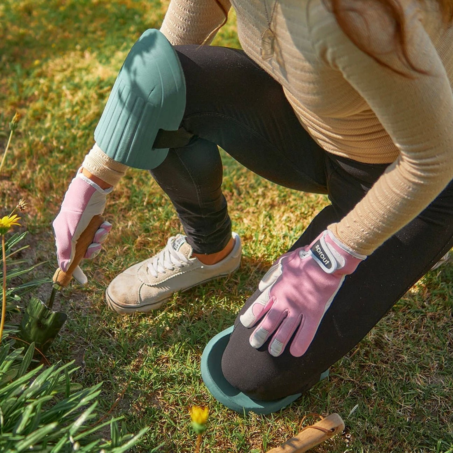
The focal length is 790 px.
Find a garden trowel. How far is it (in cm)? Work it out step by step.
Position in the image: (41, 311)
Edges: (27, 344), (98, 215)
Apparent size = √((98 − 27)² + (344 − 215)²) = 147 px
Physical size ≈ 24.4 cm
Distance = focal length × physical size ÷ apparent size = 790 × 24.4 ÷ 147 = 131.1 cm
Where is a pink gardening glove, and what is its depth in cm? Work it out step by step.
Position in the image: (299, 294)
Edges: (257, 347), (339, 242)
Apparent size = √((339 − 257)² + (347 − 242)²) = 133 px
Physical size ≈ 20.3 cm
Distance = focal length × physical size ÷ apparent size = 790 × 20.3 ÷ 133 = 120.6 cm
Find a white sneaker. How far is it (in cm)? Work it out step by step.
Position in the image: (165, 276)
Edges: (107, 299), (240, 247)
Apparent size = √((240 − 107)² + (299 − 247)²) = 143 px
Physical size ≈ 26.0 cm
Distance = focal length × physical size ÷ apparent size = 790 × 26.0 ÷ 143 = 143.6 cm
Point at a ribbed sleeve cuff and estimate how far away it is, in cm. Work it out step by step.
Position in the image: (352, 240)
Edges: (327, 226), (372, 252)
Apparent size = √((372 − 327)² + (252 − 226)²) = 52 px
Physical size ≈ 7.4 cm
Distance = focal length × physical size ÷ apparent size = 790 × 7.4 ÷ 52 = 112.4 cm
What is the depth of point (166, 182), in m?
1.322
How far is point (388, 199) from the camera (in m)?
1.071
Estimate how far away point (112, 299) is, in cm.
142.6
